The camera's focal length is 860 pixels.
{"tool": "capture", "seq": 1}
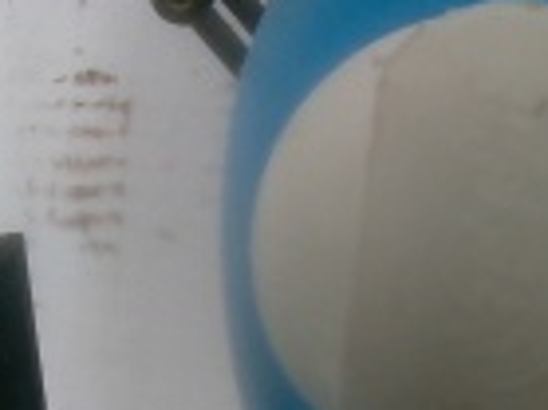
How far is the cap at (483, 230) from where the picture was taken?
About 5.2 centimetres.
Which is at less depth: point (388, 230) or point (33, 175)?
Point (388, 230).
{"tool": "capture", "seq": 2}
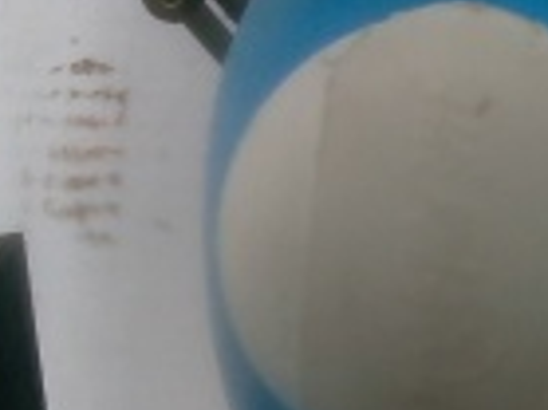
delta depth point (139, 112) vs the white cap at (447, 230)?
About 28.3 centimetres.
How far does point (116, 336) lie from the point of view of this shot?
About 34.1 centimetres.
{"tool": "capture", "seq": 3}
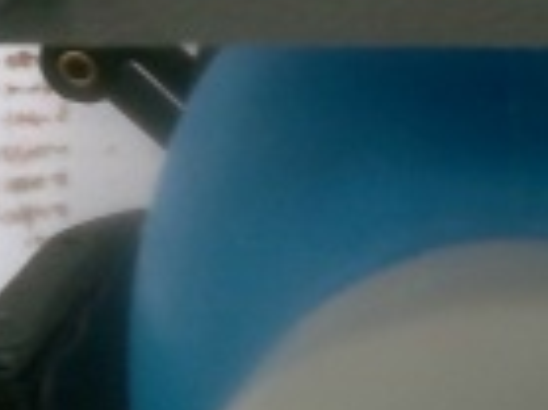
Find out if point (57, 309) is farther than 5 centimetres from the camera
Yes.
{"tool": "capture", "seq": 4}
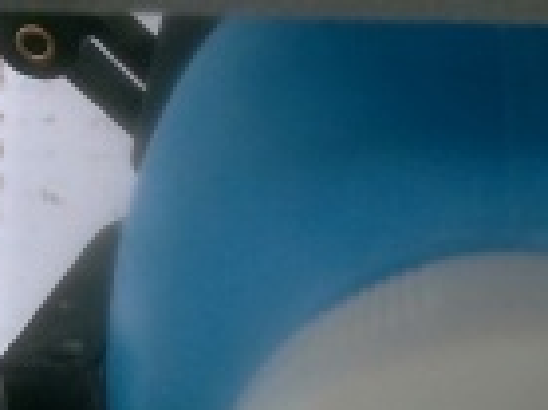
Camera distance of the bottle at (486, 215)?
About 6.9 centimetres.
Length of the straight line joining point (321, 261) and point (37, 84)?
About 25.2 centimetres.
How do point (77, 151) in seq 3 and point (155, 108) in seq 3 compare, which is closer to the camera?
Point (155, 108) in seq 3.
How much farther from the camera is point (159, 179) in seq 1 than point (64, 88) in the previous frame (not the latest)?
23.7 centimetres.
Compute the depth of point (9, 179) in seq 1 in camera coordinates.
About 34.6 centimetres.
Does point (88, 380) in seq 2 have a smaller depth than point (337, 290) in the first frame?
No.
